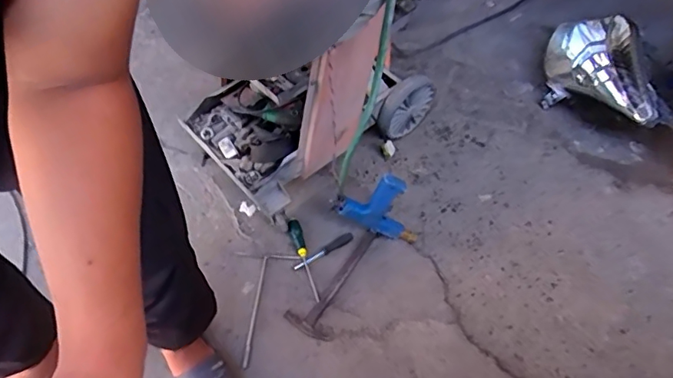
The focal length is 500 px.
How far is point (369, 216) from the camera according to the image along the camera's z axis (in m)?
1.234

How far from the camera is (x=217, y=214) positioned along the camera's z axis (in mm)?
1323

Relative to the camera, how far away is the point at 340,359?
1.105m

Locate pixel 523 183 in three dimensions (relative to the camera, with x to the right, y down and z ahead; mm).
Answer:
(505, -16, 1357)

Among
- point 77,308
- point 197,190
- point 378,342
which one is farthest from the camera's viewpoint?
point 197,190

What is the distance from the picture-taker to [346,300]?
1183mm

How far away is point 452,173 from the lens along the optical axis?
138.3 cm

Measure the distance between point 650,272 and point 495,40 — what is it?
0.911 metres

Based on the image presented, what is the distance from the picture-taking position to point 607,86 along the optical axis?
1346 mm

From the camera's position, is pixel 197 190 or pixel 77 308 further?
pixel 197 190

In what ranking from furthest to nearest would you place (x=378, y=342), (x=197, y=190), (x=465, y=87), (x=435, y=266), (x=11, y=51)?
(x=465, y=87), (x=197, y=190), (x=435, y=266), (x=378, y=342), (x=11, y=51)

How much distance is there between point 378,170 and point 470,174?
10.02 inches

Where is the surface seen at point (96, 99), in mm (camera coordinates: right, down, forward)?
(-180, -67, 376)

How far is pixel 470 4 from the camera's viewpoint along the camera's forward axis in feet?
6.097

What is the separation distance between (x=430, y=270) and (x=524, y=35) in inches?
37.95

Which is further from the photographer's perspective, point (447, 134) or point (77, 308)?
point (447, 134)

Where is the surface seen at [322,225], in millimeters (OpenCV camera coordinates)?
(-37, 94, 1293)

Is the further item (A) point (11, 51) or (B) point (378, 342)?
(B) point (378, 342)

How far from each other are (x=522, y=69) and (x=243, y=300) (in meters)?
1.117

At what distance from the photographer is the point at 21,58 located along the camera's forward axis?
1.177ft

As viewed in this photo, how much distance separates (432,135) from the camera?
4.748 ft

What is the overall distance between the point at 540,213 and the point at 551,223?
1.53 inches

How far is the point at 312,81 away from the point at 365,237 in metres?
0.412
